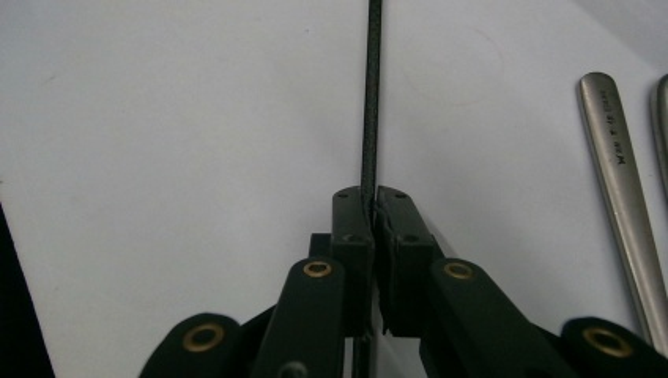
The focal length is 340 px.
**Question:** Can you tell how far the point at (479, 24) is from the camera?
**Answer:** 138 mm.

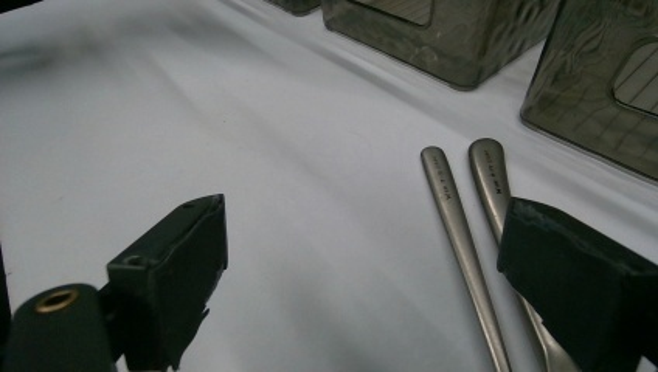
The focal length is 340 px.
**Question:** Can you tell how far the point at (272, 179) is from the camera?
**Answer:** 187 mm.

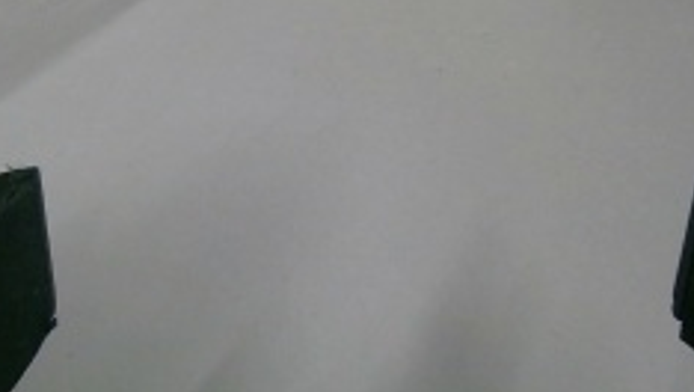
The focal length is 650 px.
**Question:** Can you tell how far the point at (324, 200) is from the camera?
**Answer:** 170 mm.

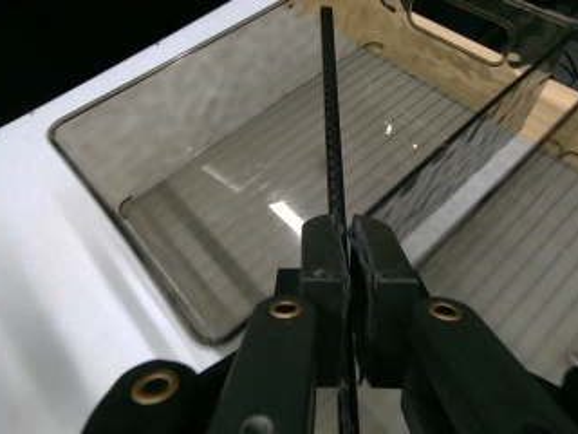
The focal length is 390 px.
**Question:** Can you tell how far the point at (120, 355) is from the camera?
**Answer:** 223 mm.

